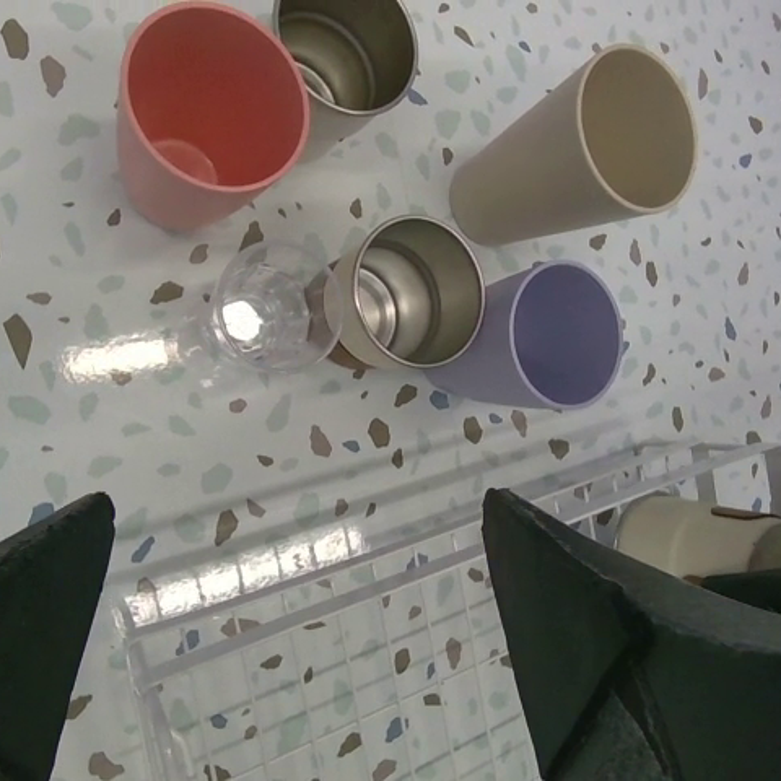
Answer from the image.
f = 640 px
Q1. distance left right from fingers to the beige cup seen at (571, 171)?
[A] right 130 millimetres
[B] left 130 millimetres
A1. A

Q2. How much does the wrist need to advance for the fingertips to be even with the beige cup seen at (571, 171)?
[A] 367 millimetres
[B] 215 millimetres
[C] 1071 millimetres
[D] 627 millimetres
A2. B

